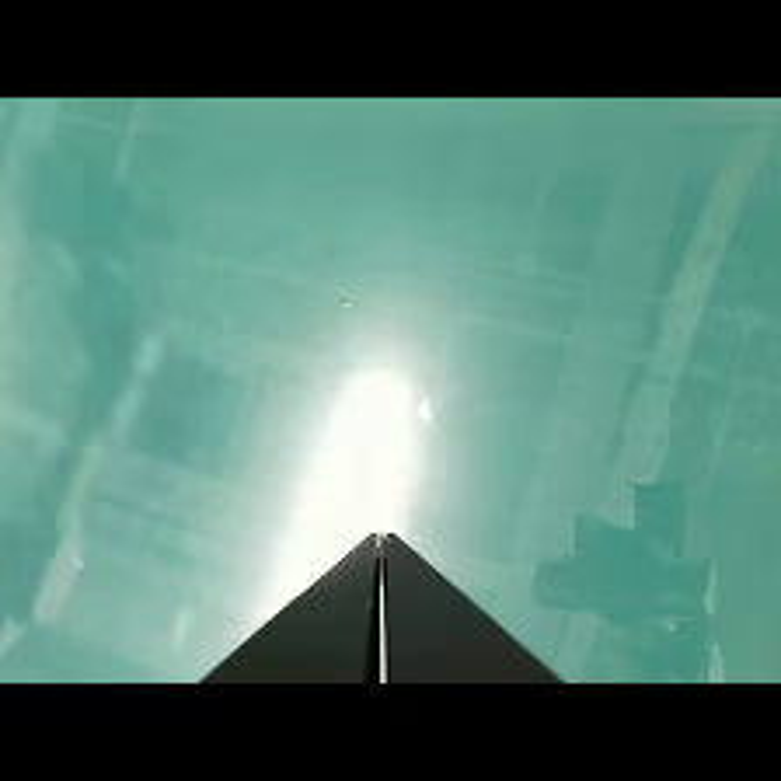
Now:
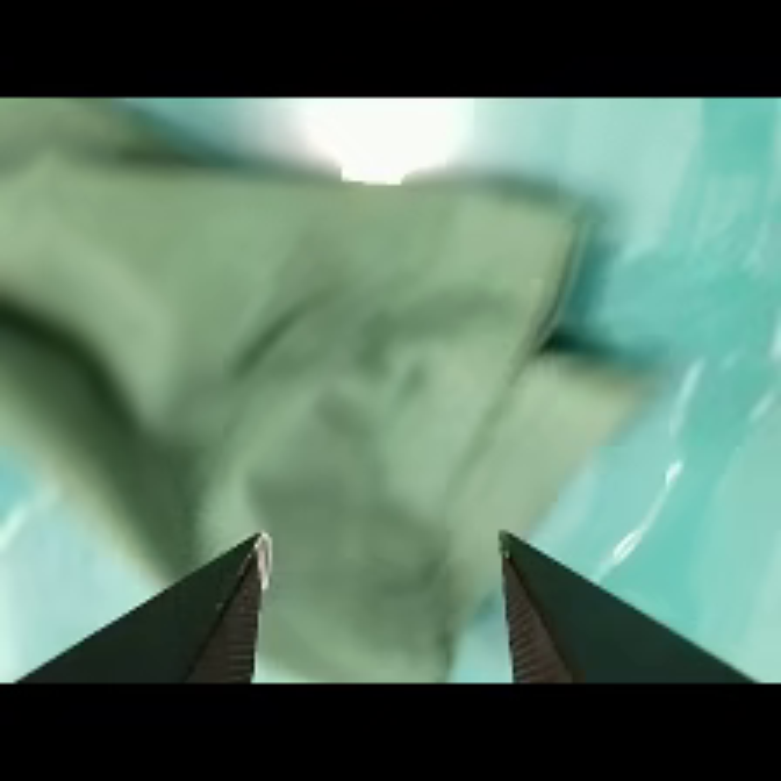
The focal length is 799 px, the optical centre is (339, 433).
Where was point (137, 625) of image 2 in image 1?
on the gripper
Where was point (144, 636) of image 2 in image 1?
on the gripper
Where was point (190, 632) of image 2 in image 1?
on the gripper
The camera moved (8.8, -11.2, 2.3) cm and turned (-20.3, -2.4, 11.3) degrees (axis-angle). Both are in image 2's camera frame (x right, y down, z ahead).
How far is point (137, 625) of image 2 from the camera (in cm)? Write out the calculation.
In image 1: it moves with the camera, so can't triangulate
Depth by eye ≈ 12.3 cm
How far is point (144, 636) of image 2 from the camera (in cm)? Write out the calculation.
In image 1: it moves with the camera, so can't triangulate
Depth by eye ≈ 11.9 cm
